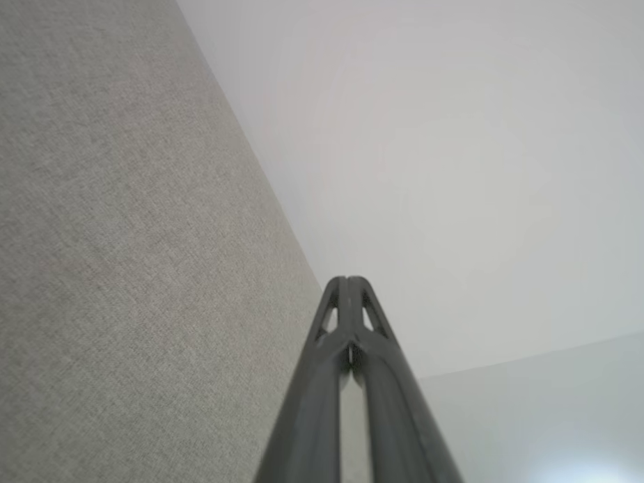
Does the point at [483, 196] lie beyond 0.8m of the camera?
no

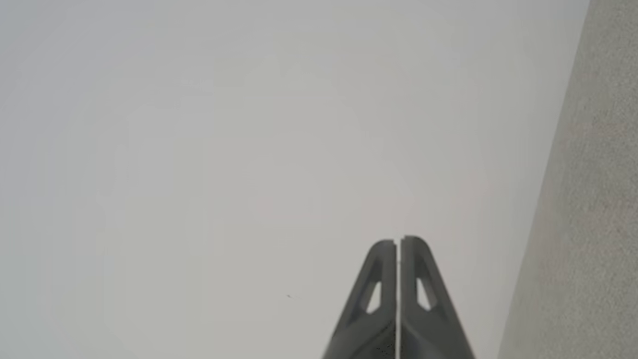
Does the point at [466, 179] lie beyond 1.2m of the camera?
no

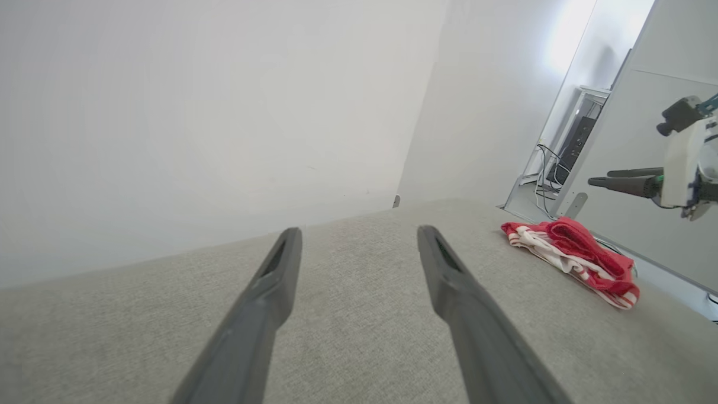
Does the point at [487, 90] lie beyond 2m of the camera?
no

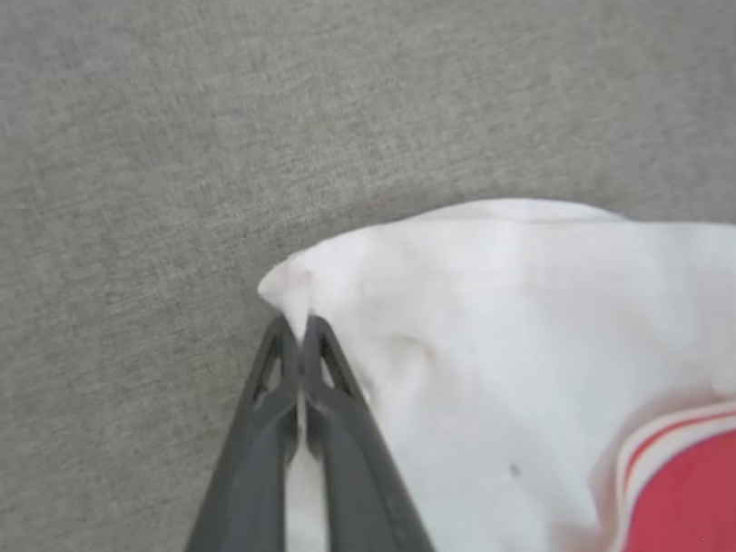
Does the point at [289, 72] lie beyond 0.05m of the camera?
yes

